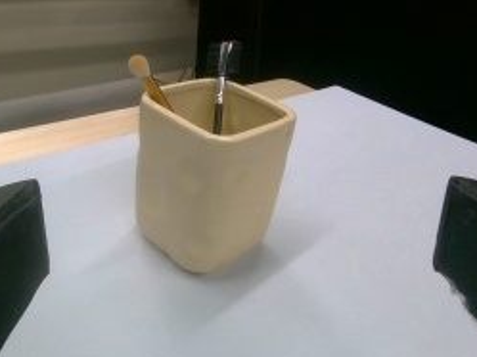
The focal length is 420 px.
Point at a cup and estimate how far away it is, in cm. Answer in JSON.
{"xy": [211, 185], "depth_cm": 24.2}
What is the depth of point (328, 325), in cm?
26.7
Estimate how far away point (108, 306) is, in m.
0.26
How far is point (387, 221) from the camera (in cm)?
37.3
